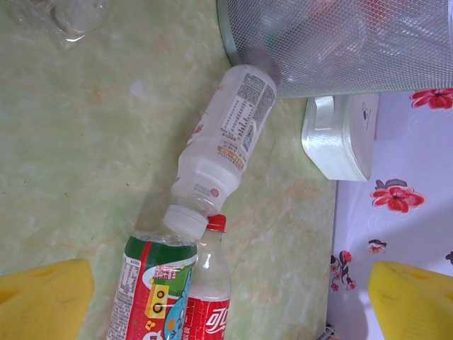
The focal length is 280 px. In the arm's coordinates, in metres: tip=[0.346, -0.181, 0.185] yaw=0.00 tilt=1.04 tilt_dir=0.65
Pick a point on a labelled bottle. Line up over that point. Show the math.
Labelled bottle: at (152, 290)
Spot straight below the gripper: (41, 214)
Offset right in the image ≈ 0.059 m
Offset up in the image ≈ -0.059 m
Image right, in the arm's axes = (cos(yaw), sin(yaw)) = (cos(0.00), sin(0.00)) = (1.000, 0.000)
Image up, in the arm's axes = (-sin(yaw), cos(yaw)) = (0.000, 1.000)
Move = offset right × image right + offset up × image up = 0.059 × (1.000, 0.000) + (-0.059) × (0.000, 1.000) = (0.059, -0.059) m
New position = tip + move = (0.346, -0.181) + (0.059, -0.059) = (0.405, -0.240) m
Length of the move = √(0.059² + (-0.059)²) = 0.083 m
Lined up before the move (within 0.02 m)? 0.083 ≥ 0.02, so no
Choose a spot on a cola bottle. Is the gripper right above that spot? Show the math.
Cola bottle: at (209, 297)
Spot straight below the gripper: (41, 214)
Offset right in the image ≈ 0.125 m
Offset up in the image ≈ -0.086 m
Image right, in the arm's axes = (cos(yaw), sin(yaw)) = (cos(0.00), sin(0.00)) = (1.000, 0.000)
Image up, in the arm's axes = (-sin(yaw), cos(yaw)) = (0.000, 1.000)
Move = offset right × image right + offset up × image up = 0.125 × (1.000, 0.000) + (-0.086) × (0.000, 1.000) = (0.125, -0.086) m
New position = tip + move = (0.346, -0.181) + (0.125, -0.086) = (0.471, -0.267) m
Length of the move = √(0.125² + (-0.086)²) = 0.152 m
Lined up (within 0.02 m)? 0.152 ≥ 0.02, so no
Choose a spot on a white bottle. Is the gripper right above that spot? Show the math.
White bottle: at (226, 134)
Spot straight below the gripper: (41, 214)
Offset right in the image ≈ 0.140 m
Offset up in the image ≈ 0.071 m
Image right, in the arm's axes = (cos(yaw), sin(yaw)) = (cos(0.00), sin(0.00)) = (1.000, 0.000)
Image up, in the arm's axes = (-sin(yaw), cos(yaw)) = (0.000, 1.000)
Move = offset right × image right + offset up × image up = 0.140 × (1.000, 0.000) + 0.071 × (0.000, 1.000) = (0.140, 0.071) m
New position = tip + move = (0.346, -0.181) + (0.140, 0.071) = (0.486, -0.110) m
Length of the move = √(0.140² + 0.071²) = 0.157 m
Lined up (within 0.02 m)? 0.157 ≥ 0.02, so no
